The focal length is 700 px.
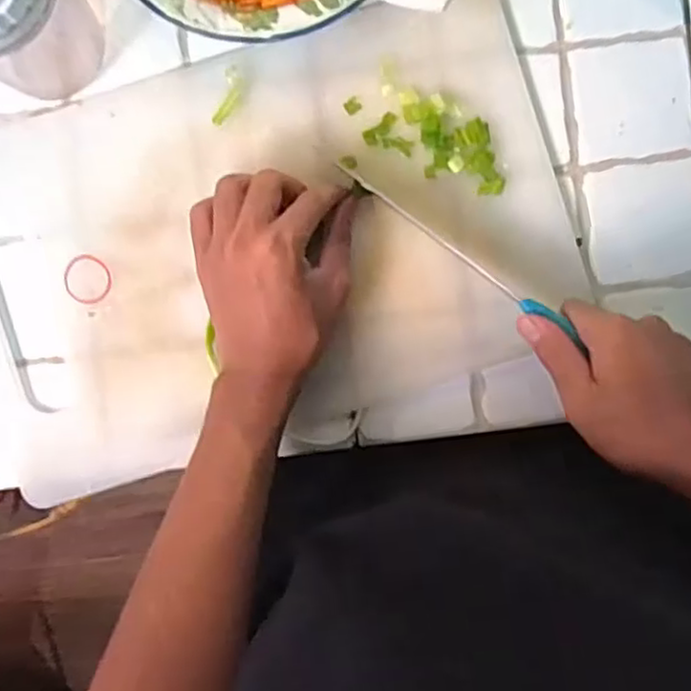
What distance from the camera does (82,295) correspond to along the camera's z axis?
0.46 metres

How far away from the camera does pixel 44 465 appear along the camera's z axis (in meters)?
0.46

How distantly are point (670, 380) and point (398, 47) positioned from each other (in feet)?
0.87

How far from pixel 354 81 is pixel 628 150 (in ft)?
0.61

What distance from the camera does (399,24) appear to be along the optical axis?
451mm

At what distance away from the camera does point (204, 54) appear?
0.46m

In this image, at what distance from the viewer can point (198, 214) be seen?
0.42 metres

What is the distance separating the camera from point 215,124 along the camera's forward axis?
0.45 m

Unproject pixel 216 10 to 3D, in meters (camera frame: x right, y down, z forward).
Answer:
(-0.083, -0.214, 0.434)

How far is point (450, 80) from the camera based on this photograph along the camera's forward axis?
460 mm

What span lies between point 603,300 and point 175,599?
326mm

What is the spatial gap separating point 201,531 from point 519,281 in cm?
25.5

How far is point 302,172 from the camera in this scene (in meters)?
0.45

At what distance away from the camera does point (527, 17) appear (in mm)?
461

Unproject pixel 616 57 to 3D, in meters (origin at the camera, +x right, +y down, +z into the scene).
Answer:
(0.180, -0.192, 0.469)

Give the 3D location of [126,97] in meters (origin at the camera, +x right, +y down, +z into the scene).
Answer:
(-0.147, -0.166, 0.454)

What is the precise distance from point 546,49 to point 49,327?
0.38m

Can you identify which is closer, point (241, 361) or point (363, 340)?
point (241, 361)

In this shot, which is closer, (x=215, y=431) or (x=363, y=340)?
(x=215, y=431)

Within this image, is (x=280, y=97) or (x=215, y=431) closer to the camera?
(x=215, y=431)

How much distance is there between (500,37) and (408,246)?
14.8 cm
